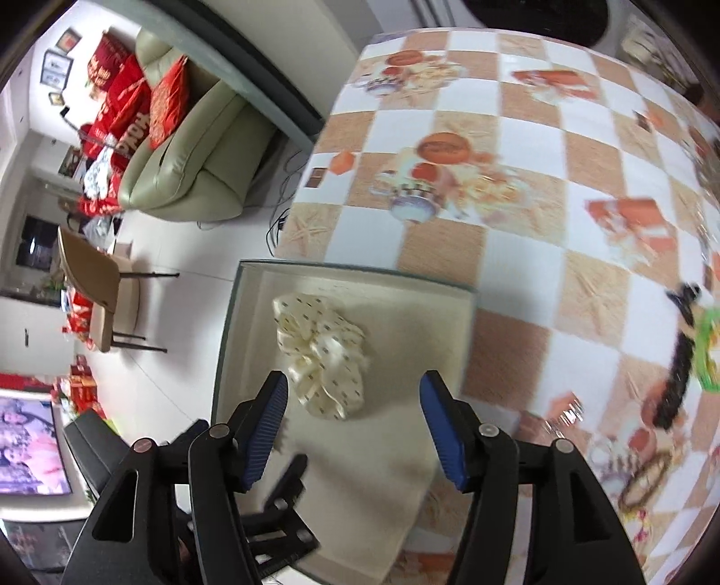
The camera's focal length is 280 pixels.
Can you tell how far the point at (256, 314) is from the camera? No need to be exact.
roughly 27 centimetres
Can you tell how far the point at (249, 200) is from the camera? No need to be exact.
roughly 116 centimetres
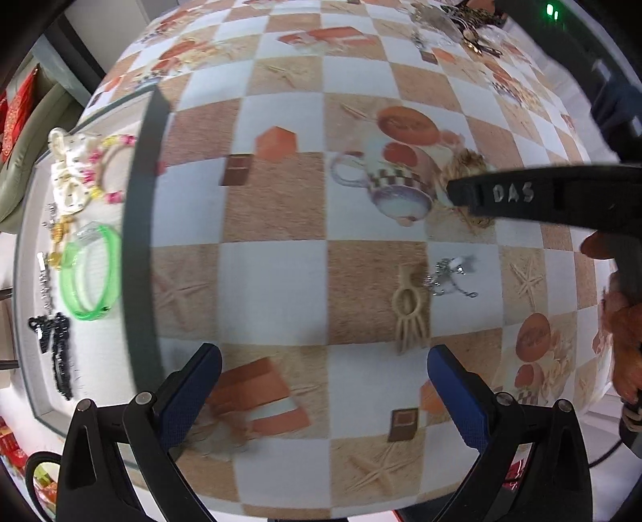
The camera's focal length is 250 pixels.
Can you tell how far the point at (188, 104) is from the camera? No need to be exact.
roughly 16 centimetres
Can you tell how far the point at (408, 246) is from the camera? No need to be exact.
roughly 15 centimetres
